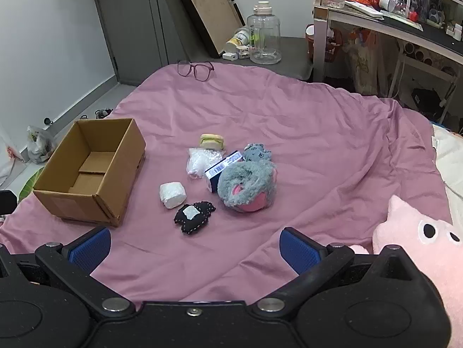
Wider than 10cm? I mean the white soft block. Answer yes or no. no
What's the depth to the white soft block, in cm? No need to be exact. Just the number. 46
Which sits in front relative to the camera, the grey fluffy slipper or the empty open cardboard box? grey fluffy slipper
